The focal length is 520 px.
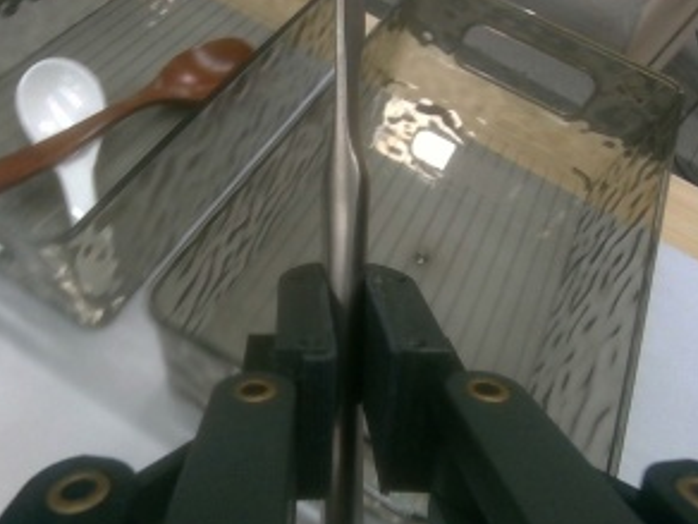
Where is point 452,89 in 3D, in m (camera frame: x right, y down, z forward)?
(0.067, -0.112, 0.349)

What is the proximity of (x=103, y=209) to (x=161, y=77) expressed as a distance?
14.3 cm

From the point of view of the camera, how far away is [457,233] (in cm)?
30.3

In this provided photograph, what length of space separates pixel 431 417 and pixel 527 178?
29.4 centimetres

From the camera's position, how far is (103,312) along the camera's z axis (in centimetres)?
21.8

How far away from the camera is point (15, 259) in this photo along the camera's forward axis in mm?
190

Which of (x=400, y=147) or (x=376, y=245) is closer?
(x=376, y=245)

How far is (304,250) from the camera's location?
0.27m

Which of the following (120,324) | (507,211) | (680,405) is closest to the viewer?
(120,324)

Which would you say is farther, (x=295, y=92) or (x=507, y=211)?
(x=507, y=211)

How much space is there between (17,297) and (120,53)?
0.557 ft

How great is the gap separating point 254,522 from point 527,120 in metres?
0.34

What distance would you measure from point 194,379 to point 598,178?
0.930 feet

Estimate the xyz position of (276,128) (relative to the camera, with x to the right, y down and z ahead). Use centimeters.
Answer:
(-4.3, -7.9, 30.4)

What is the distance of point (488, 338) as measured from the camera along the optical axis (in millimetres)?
273

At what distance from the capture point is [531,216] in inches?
12.78

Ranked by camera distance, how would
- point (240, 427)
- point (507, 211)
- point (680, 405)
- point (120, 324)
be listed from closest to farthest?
point (240, 427) → point (120, 324) → point (680, 405) → point (507, 211)

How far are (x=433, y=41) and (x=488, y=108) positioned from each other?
0.06 metres

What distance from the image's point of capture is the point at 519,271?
0.986 ft

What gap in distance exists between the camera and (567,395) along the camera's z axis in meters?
0.22

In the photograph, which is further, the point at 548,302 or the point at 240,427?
the point at 548,302

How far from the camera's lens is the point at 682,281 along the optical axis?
0.33 m

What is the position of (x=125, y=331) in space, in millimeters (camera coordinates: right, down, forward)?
(-102, 32, 228)
